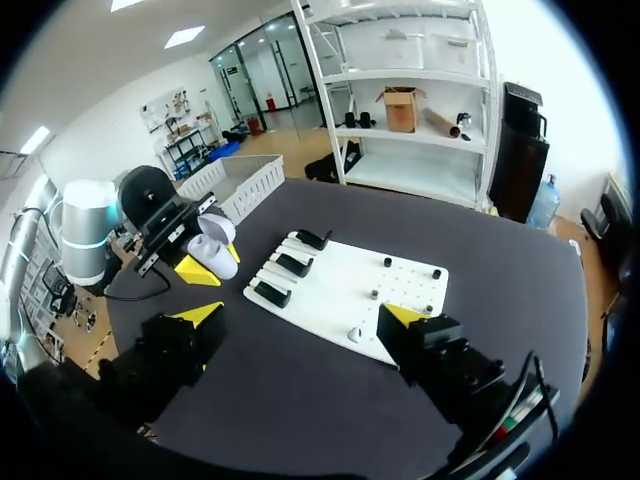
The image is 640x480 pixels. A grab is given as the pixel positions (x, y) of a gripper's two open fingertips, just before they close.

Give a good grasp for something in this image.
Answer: [[290, 279], [303, 260]]

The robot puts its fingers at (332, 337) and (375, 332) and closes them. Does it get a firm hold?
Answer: Yes

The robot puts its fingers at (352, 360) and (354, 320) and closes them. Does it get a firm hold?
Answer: Yes

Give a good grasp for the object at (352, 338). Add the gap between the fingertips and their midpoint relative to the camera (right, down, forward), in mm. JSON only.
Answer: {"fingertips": [[340, 342], [368, 338]], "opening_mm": 35, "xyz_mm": [58, 132, 232]}

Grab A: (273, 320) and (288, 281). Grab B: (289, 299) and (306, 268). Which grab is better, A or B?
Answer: A

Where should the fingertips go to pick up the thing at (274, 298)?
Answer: [[268, 310], [283, 288]]

